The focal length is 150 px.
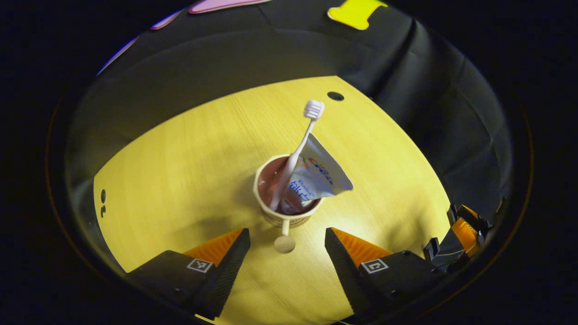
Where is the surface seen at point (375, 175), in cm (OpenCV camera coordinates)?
(19.2, 3.0, 29.1)

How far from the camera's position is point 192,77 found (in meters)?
0.22

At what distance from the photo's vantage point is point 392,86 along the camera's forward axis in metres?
0.45

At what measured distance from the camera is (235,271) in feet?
0.26

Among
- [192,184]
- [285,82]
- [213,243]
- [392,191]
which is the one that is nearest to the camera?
[213,243]

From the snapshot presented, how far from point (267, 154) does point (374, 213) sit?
0.833 feet

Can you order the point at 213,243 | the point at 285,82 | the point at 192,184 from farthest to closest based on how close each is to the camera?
1. the point at 285,82
2. the point at 192,184
3. the point at 213,243

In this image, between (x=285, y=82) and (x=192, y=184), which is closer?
(x=192, y=184)

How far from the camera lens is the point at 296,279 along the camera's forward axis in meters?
0.18

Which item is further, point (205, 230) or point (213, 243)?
point (205, 230)

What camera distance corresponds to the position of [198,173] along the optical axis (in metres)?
0.25

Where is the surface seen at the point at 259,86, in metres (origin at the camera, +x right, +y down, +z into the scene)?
(-0.089, -0.260, 0.390)

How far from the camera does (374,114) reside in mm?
392

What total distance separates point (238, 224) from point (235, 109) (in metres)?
0.30

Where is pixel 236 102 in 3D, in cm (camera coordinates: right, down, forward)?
(-13.8, -18.1, 35.2)

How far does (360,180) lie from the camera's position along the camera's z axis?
28.0 centimetres

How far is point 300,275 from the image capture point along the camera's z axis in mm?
181

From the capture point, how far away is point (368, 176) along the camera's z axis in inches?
11.32

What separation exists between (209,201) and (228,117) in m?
0.22

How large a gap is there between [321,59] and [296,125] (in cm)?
28.1

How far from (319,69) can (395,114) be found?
1.470ft

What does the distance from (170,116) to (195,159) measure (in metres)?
0.19

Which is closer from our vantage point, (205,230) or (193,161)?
(205,230)
